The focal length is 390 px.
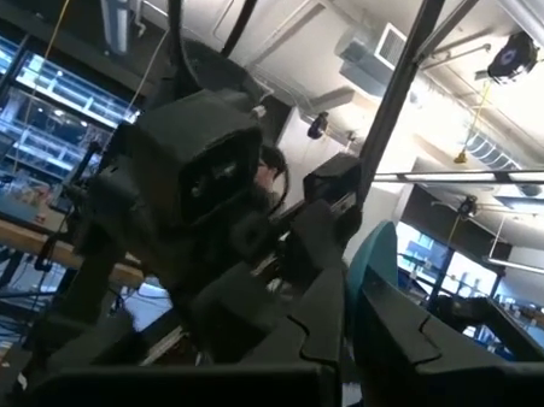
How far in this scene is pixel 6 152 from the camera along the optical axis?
160.27 inches

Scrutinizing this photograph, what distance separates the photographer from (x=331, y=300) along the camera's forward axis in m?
0.079

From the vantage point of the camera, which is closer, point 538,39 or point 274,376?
point 274,376

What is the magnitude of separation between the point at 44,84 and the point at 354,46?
10.289ft

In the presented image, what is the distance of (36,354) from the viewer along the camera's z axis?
0.595 m

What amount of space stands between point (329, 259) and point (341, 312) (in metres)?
0.121

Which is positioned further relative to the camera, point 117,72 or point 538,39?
point 117,72

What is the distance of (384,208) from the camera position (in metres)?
4.173

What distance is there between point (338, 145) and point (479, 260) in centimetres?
245.0

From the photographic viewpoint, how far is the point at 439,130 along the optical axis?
3624mm

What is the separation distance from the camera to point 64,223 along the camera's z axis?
1967mm

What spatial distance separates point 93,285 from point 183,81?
17.44 inches

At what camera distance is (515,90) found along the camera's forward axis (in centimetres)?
279.1

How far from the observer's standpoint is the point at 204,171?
0.577 ft

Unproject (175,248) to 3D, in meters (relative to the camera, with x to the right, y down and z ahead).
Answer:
(-0.046, 0.022, 0.196)

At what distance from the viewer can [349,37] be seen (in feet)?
9.415

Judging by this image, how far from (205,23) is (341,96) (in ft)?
4.962

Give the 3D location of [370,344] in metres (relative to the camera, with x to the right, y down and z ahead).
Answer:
(0.020, 0.028, 0.076)

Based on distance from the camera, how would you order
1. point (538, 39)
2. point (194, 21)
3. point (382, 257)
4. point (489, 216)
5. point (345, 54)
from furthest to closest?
point (489, 216) → point (194, 21) → point (345, 54) → point (538, 39) → point (382, 257)

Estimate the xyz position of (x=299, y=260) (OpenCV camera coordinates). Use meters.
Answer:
(0.014, 0.029, 0.194)

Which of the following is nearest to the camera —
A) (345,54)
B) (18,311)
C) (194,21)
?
(18,311)

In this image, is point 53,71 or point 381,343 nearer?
point 381,343

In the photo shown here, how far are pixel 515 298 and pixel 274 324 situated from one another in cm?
591.4
